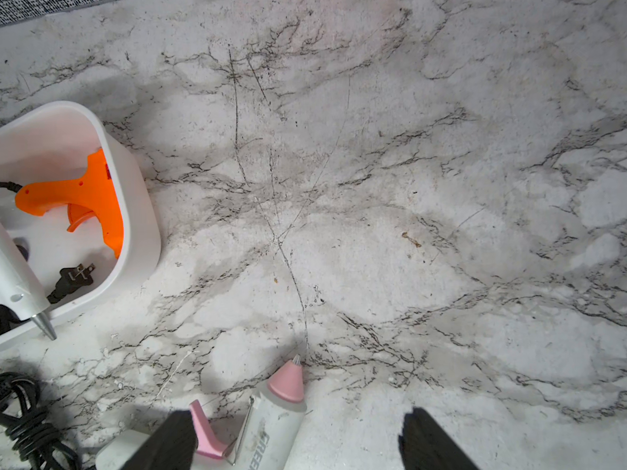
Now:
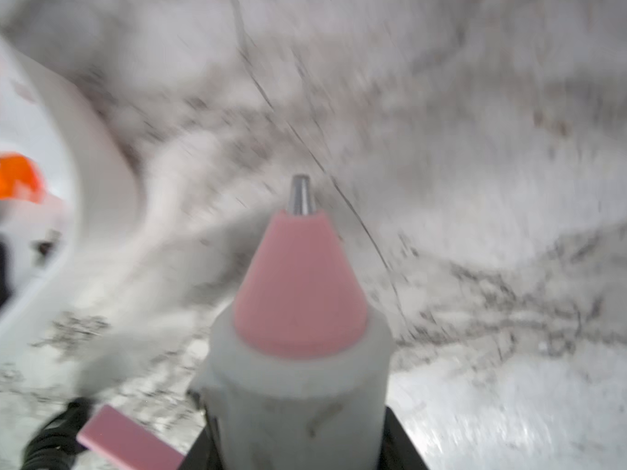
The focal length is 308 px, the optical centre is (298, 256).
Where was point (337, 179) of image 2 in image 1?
[282, 243]
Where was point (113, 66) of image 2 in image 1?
[139, 123]
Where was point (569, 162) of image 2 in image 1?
[418, 264]
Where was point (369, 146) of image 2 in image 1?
[305, 225]
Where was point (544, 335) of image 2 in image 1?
[392, 371]
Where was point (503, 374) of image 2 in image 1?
[365, 395]
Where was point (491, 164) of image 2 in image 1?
[376, 255]
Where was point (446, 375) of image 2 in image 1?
[329, 391]
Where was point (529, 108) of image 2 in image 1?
[400, 227]
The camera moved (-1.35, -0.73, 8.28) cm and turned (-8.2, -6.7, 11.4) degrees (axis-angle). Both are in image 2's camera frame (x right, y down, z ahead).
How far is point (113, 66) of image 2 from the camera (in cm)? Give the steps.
In image 1: (139, 123)
Lens distortion: small, but non-square pixels can throw off triangulation
Depth ≈ 22.8 cm
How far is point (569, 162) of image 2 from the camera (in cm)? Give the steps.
In image 1: (418, 264)
Lens distortion: small, but non-square pixels can throw off triangulation
Depth ≈ 15.6 cm
